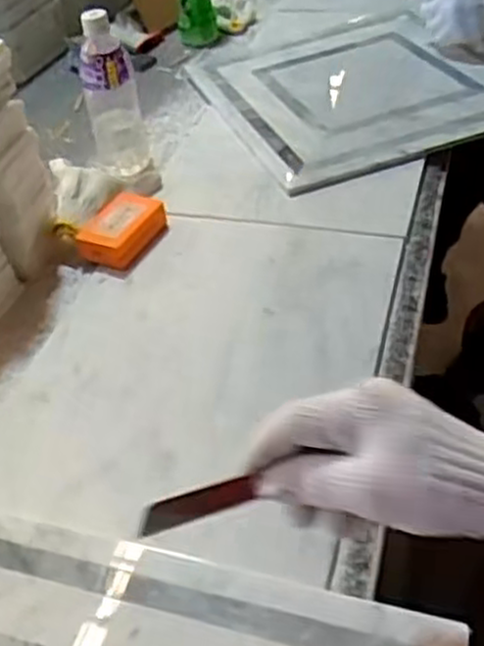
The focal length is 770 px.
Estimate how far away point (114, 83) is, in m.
0.925
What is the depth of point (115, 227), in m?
0.832
